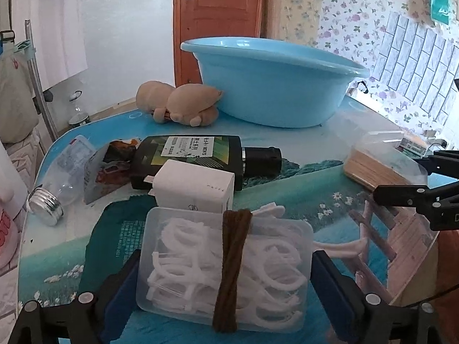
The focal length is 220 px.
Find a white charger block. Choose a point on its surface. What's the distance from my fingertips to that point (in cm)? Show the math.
Where the fingertips would meet: pixel (227, 250), depth ≈ 13.1 cm
White charger block: pixel (195, 189), depth ≈ 11.4 cm
Ahead = object depth - fingertip depth = 11.4 - 13.1 = -1.7 cm
Right of the fingertips ≈ -1.7 cm
Down from the fingertips ≈ -3.7 cm
Straight-line distance = √(ahead² + right² + down²) = √((-1.7)² + (-1.7)² + (-3.7)²) = 4.4 cm
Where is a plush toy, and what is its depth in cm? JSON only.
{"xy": [184, 103], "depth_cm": 21.2}
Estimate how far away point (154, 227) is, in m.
0.104
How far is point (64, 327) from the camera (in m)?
0.050
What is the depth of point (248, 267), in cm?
9.2
